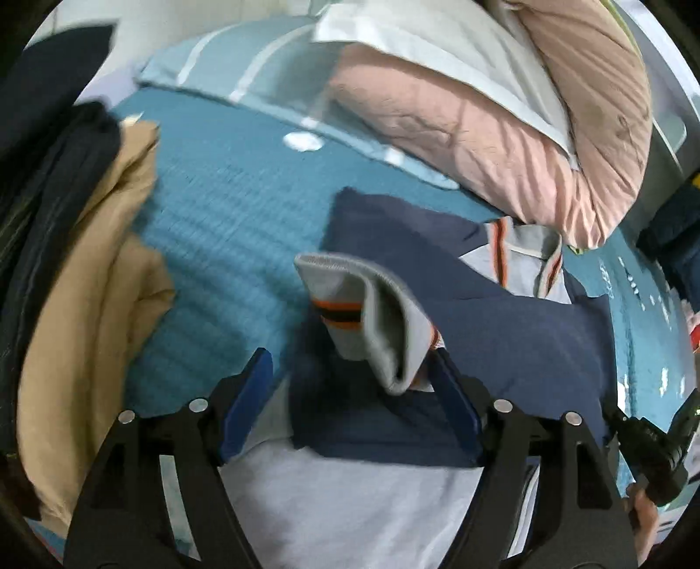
Operator: Am I right that the surface at (x=233, y=337) is closer to the camera than the surface at (x=557, y=356), or not? Yes or no?
Robot: Yes.
Operator: How much larger is the depth of the surface at (x=246, y=105) than that of the surface at (x=231, y=257)? Reply in plain English.
Robot: The camera's distance to the surface at (x=246, y=105) is greater than its distance to the surface at (x=231, y=257) by 8.5 centimeters.
Operator: Estimate how far from the lens the surface at (x=446, y=140) is. Reply in plain English.
Robot: The depth of the surface at (x=446, y=140) is 23.4 centimeters.
Operator: Estimate how far the surface at (x=231, y=257) lies from the surface at (x=246, y=105) in the physical scene. Reply in plain English.
Robot: The surface at (x=246, y=105) and the surface at (x=231, y=257) are 21.6 centimeters apart.
